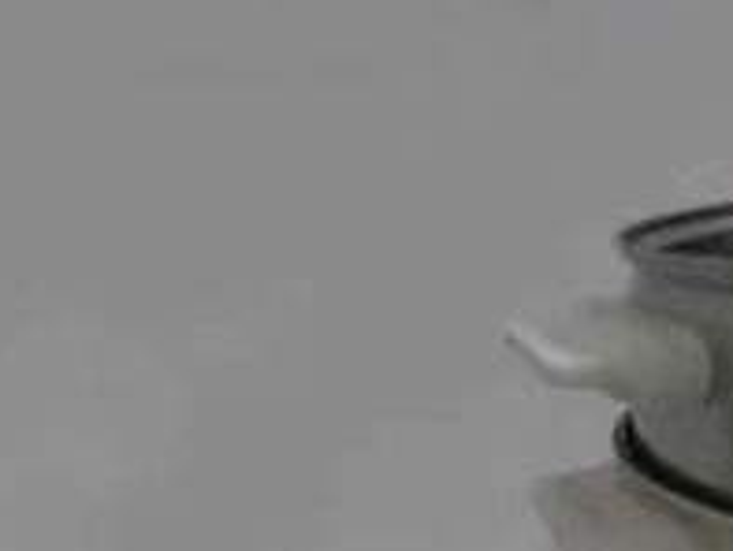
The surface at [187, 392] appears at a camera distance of sixty-nine centimetres.
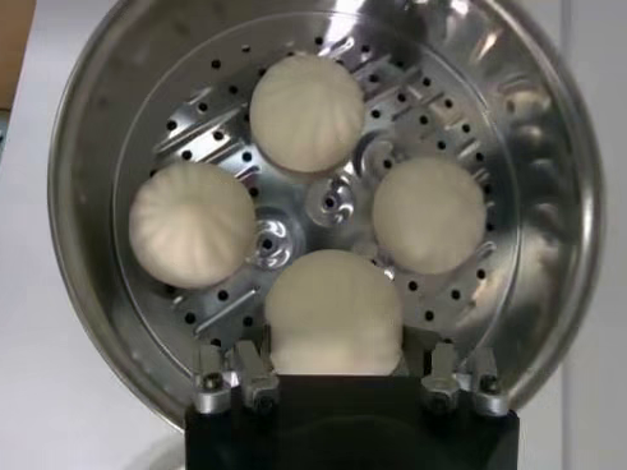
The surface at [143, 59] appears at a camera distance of twenty-five centimetres.
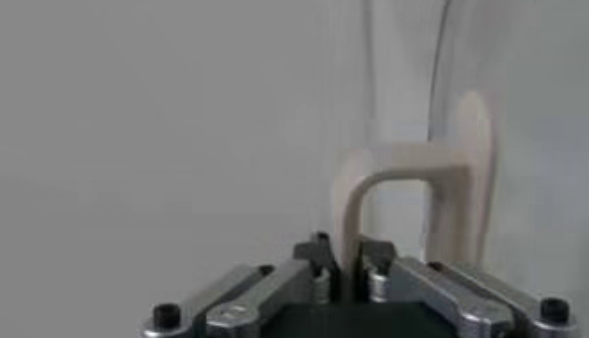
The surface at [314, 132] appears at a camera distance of sixty-two centimetres.
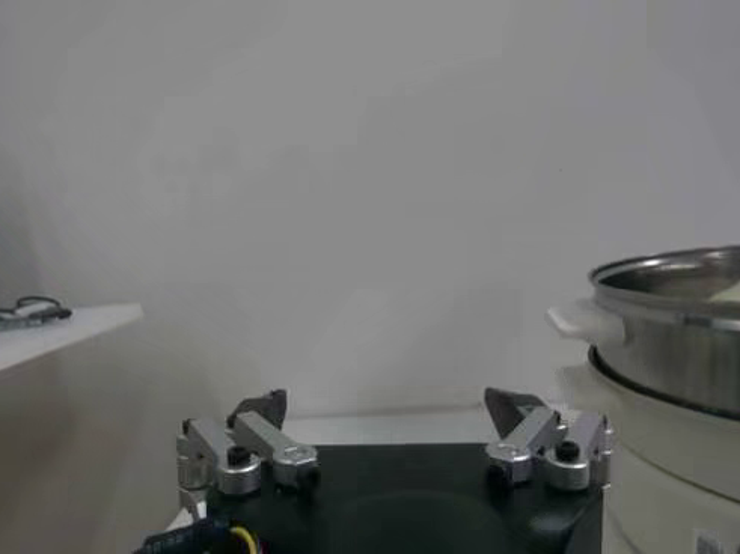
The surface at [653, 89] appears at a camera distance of sixty-four centimetres.
